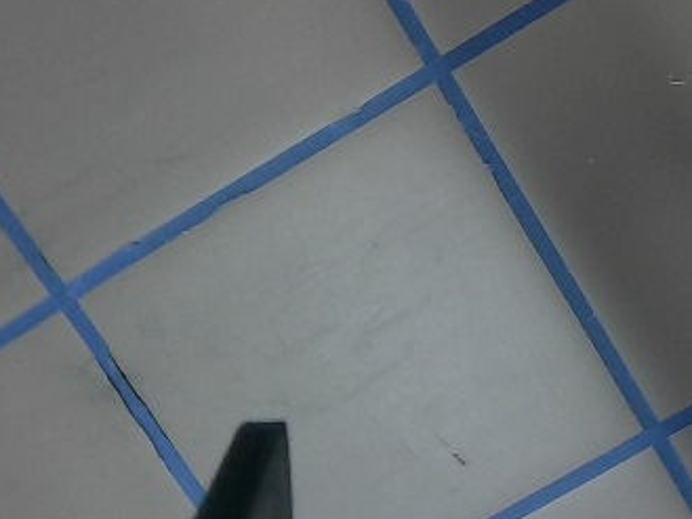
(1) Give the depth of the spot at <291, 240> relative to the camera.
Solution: 53.3 cm.
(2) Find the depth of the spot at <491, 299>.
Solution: 52.7 cm.
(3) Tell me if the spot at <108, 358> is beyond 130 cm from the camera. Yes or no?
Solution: No.
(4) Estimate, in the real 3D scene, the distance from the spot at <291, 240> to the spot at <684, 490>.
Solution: 25.8 cm.
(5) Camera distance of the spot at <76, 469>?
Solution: 57.4 cm.
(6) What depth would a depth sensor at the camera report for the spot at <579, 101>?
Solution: 49.9 cm.
